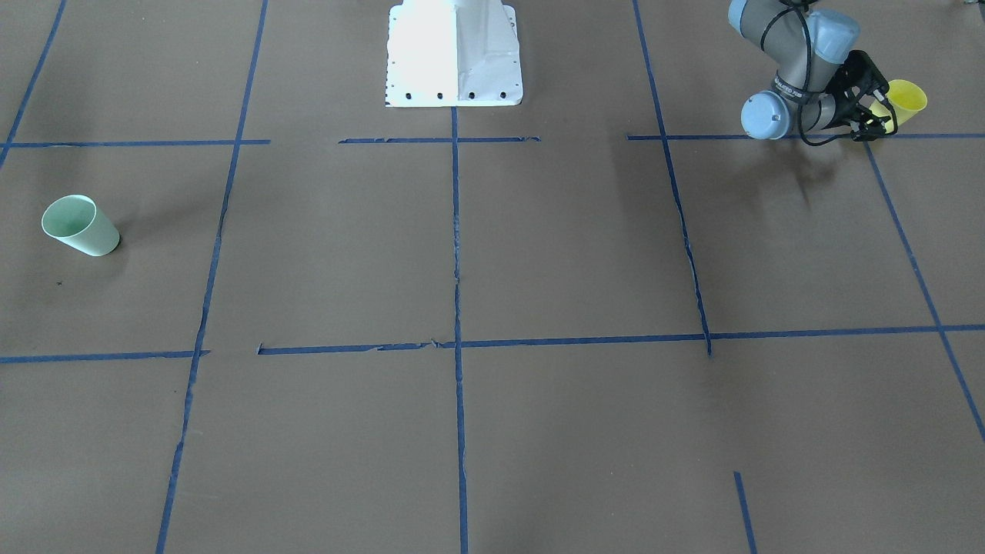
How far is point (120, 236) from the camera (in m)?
0.876
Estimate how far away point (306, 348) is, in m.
0.819
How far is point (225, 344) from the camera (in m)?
0.820
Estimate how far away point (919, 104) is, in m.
1.004
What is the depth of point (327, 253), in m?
0.888
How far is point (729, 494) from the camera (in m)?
0.758
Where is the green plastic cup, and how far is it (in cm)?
(76, 221), 84.8 cm
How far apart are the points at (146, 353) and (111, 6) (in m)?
0.769
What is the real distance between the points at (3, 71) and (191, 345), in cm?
70.9
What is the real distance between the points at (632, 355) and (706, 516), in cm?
24.5
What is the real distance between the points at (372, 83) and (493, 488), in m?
0.773
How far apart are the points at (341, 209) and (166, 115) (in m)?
0.391
